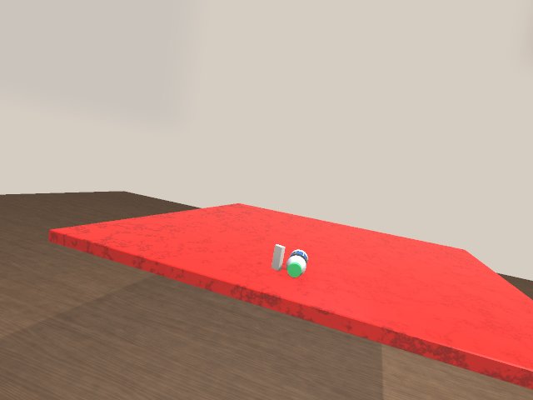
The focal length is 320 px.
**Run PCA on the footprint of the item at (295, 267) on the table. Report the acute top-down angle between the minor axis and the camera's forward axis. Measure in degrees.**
79

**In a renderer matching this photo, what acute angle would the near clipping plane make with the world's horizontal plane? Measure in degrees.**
84

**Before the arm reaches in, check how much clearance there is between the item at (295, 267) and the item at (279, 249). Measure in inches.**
0.4

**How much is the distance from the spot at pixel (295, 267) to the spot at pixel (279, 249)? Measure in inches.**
2.7

